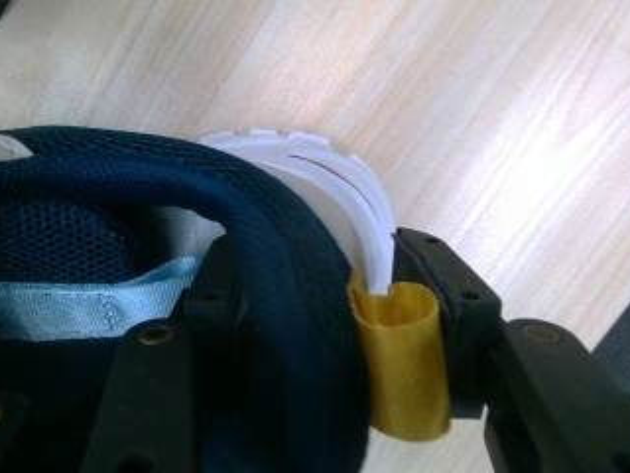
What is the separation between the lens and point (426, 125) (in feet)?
0.541

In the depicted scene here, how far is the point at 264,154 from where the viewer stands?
139 mm

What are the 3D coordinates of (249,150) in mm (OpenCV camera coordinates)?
(-22, -29, 143)

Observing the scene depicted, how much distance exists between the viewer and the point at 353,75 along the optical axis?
0.156m

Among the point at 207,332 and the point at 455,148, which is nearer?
the point at 207,332

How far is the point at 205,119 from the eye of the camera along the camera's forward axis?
149 millimetres

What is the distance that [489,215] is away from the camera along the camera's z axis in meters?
0.176

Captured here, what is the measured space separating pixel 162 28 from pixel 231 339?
11.6 centimetres

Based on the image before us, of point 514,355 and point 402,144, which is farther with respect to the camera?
point 402,144

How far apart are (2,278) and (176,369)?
57mm

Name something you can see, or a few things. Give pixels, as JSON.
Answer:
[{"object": "navy collar", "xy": [63, 198]}]

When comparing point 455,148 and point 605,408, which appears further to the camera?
point 455,148

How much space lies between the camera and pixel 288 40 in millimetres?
149

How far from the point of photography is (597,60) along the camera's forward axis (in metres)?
0.172

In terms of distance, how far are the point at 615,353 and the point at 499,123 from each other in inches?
8.72

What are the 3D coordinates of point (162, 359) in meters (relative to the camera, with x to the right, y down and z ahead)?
(-0.023, 0.019, 0.064)

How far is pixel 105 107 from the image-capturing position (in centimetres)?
14.1

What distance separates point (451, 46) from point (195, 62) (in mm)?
93
